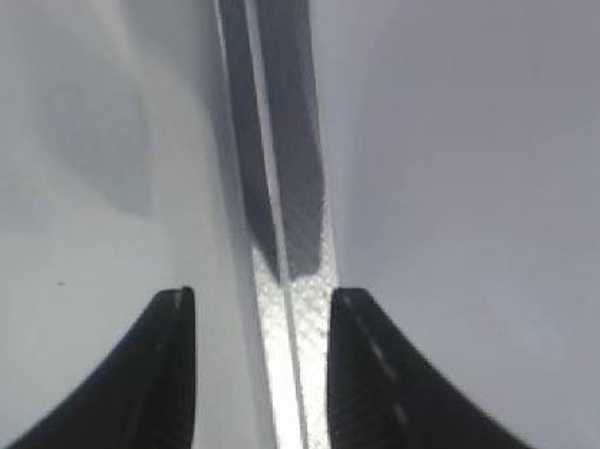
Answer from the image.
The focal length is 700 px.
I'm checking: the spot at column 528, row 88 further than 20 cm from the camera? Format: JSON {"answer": false}
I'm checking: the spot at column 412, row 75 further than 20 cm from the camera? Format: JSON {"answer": false}
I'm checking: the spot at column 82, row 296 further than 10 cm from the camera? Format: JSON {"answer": true}
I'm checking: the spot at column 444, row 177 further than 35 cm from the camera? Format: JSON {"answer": false}
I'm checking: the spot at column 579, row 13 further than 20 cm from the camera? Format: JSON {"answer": false}
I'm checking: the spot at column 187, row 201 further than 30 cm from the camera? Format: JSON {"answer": false}
